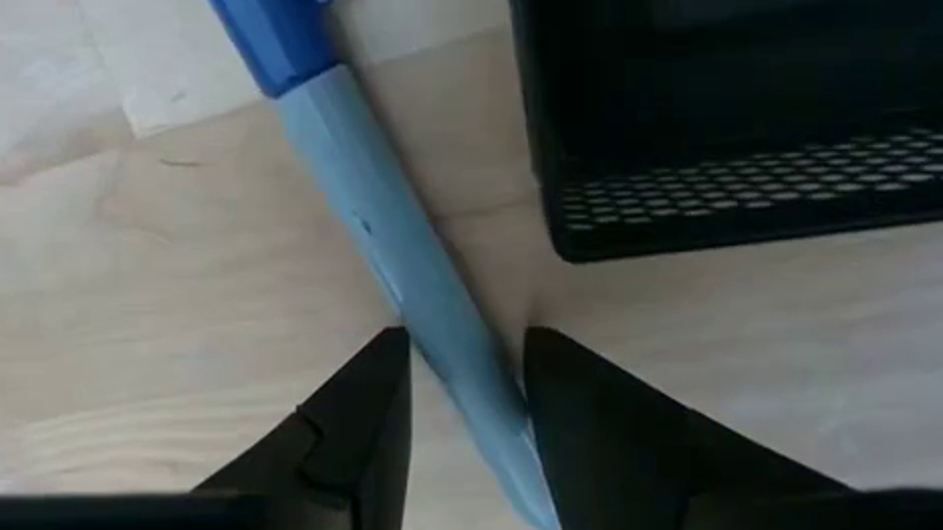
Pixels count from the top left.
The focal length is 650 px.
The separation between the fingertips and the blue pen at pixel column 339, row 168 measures 3.7 centimetres.
